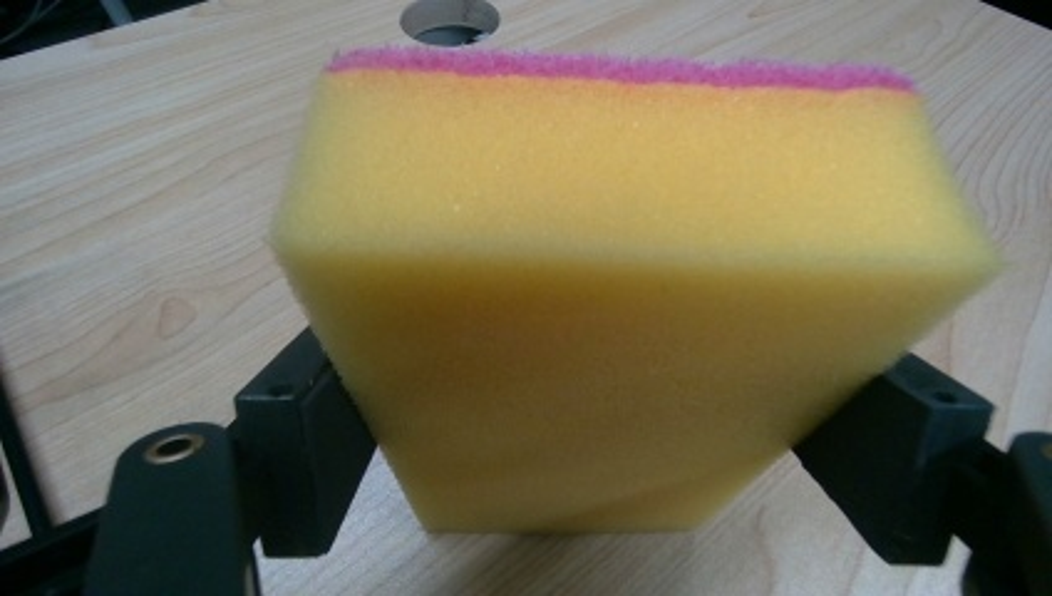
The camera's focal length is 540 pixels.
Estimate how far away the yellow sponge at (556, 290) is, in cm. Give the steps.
Actual size: about 6.2 cm
Opposite edges: (294, 290), (976, 290)
Size in the image = 976 - 294 = 682 px
Depth = focal length * actual size / size in the image = 540 * 6.2 / 682 = 4.9 cm
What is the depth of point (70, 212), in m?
0.188
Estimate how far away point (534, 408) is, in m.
0.067
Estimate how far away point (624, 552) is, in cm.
13.5
